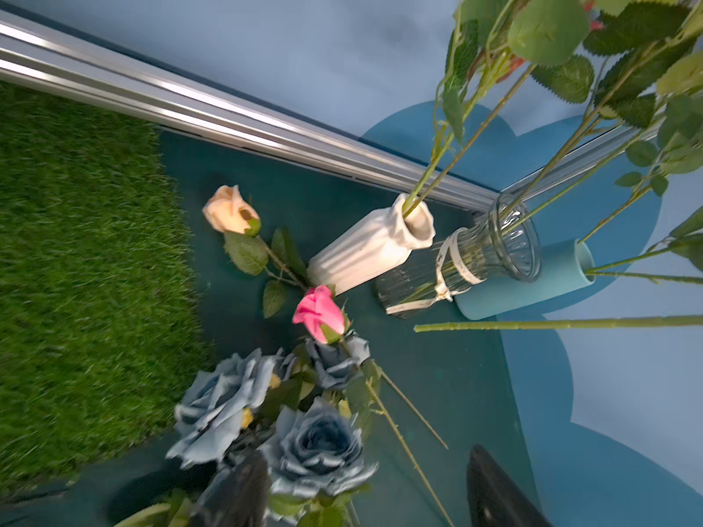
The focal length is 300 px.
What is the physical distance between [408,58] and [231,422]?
1.134ft

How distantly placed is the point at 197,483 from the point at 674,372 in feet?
2.27

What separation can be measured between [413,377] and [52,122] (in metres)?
0.48

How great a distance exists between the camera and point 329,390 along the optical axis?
27.8 cm

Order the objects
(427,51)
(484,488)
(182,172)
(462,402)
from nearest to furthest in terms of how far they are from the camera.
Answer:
(484,488), (427,51), (182,172), (462,402)

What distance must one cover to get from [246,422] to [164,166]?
251 millimetres

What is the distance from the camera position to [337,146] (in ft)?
1.21

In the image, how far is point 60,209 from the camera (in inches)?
10.23

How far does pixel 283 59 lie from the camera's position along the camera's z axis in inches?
11.67

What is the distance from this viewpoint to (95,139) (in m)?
0.29

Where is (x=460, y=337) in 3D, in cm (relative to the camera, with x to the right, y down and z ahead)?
(20.6, 13.1, 53.4)

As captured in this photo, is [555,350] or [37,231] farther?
[555,350]

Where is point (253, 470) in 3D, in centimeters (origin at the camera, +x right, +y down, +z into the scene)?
(-2.5, 5.0, 7.4)

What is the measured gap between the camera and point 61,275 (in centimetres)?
25.0

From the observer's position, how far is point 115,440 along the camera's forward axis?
23.9cm

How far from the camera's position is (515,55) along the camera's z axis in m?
0.17

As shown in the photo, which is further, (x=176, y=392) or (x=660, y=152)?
(x=660, y=152)
